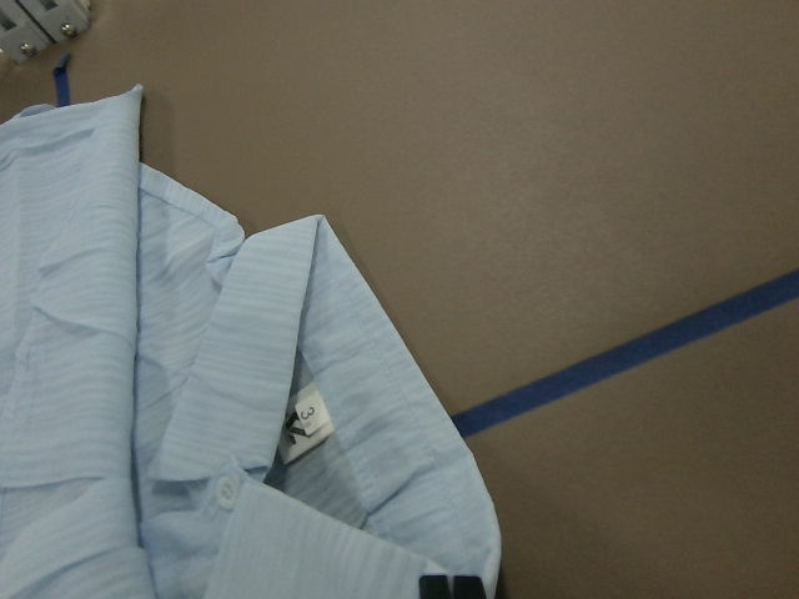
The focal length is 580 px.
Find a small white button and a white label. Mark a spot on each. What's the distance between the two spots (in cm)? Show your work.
Small white button: pixel (226, 487), depth: about 21.6 cm
White label: pixel (308, 424), depth: about 23.2 cm
Difference across the image: about 3.5 cm
Depth difference = 23.2 - 21.6 = 1.6 cm
Straight-line distance = sqrt(difference across the image^2 + depth difference^2) = sqrt(3.5^2 + 1.6^2) = 3.8 cm
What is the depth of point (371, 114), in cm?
31.1
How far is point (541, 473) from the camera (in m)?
0.206
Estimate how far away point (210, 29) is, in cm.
38.7
